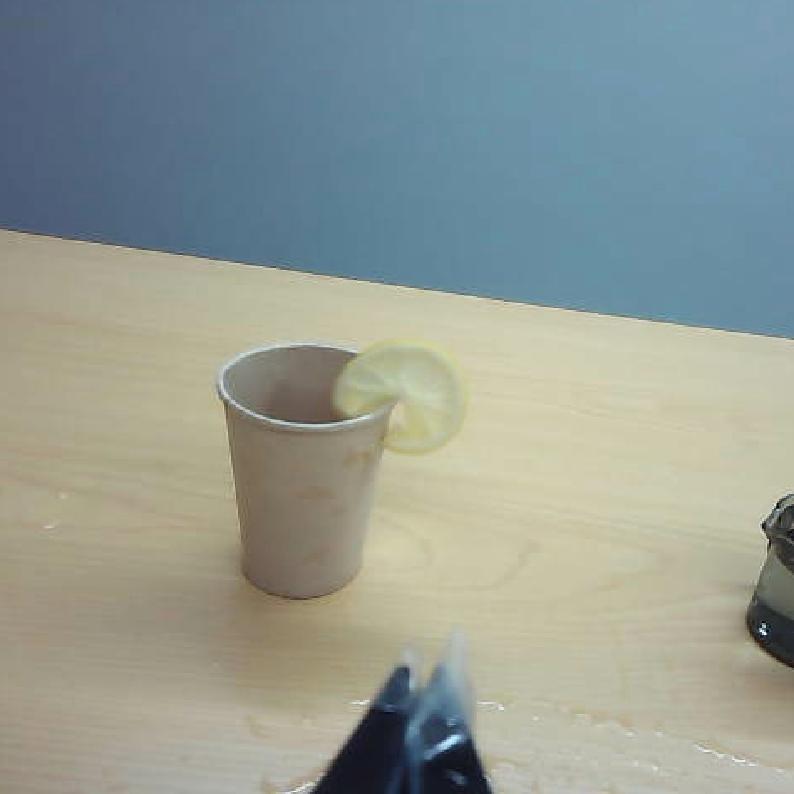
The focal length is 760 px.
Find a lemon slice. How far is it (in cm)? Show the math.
Location: (407, 374)
Edge pixels: (358, 357), (458, 430)
Apparent size = √((458 − 358)² + (430 − 357)²) = 124 px
Real size ≈ 5.2 cm
Distance = focal length × real size / apparent size = 760 × 5.2 / 124 = 31.9 cm
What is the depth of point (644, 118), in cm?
65.8
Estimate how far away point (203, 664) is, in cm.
29.3
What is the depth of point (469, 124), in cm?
65.7
